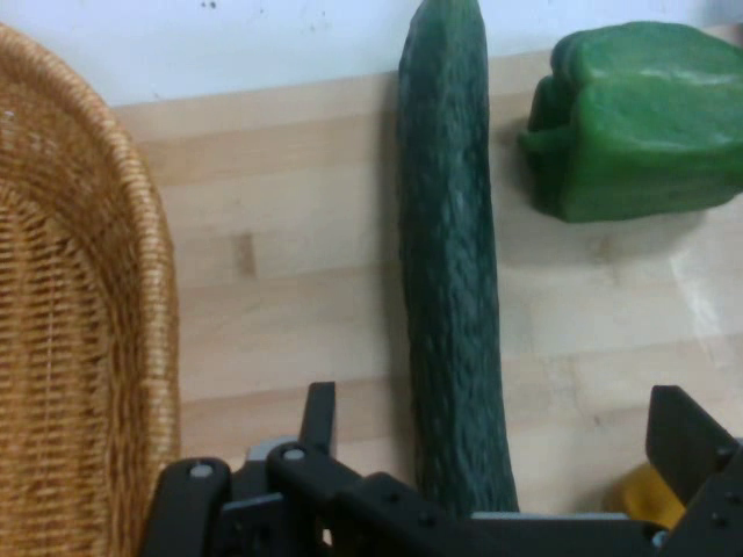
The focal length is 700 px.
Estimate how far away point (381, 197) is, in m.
0.296
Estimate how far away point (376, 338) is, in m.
0.278
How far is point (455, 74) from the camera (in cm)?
26.8
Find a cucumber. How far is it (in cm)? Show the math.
Pixel: (447, 234)
Endpoints: (401, 261), (494, 254)
Span in the image = sqrt((494 - 401)^2 + (261 - 254)^2) = 93 px
Physical span ≈ 3.4 cm
Distance from the camera = focal length * physical span / span in the image = 700 * 3.4 / 93 = 25.6 cm
